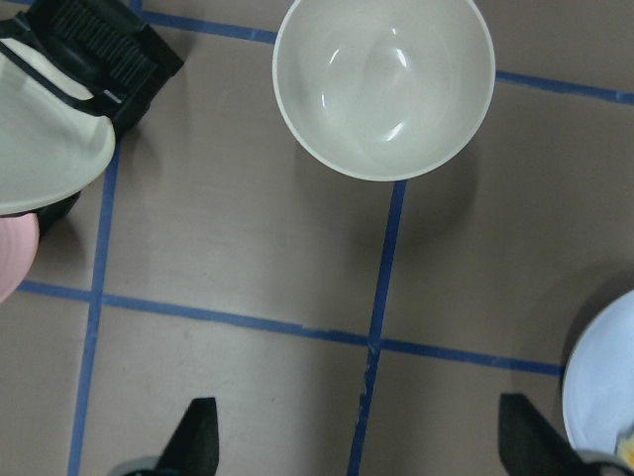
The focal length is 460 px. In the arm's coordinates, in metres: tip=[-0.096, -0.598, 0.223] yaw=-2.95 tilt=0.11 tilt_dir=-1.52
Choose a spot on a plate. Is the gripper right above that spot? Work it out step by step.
Plate: pixel (597, 397)
Where the gripper would land: (332, 307)
Gap right in the picture ~ 0.228 m
Gap up in the picture ~ -0.082 m
Picture right, in the arm's axes = (cos(yaw), sin(yaw)) = (cos(-2.95), sin(-2.95)) = (-0.982, -0.190)
Picture up, in the arm's axes = (-sin(yaw), cos(yaw)) = (0.190, -0.982)
Move = gap right * picture right + gap up * picture up = 0.228 * (-0.982, -0.190) + (-0.082) * (0.190, -0.982) = (-0.239, 0.037) m
Goal = tip + move = (-0.096, -0.598) + (-0.239, 0.037) = (-0.335, -0.561) m
Length of the move = sqrt((-0.239)**2 + 0.037**2) = 0.242 m
Lined up (within 0.02 m)? 0.242 >= 0.02, so no
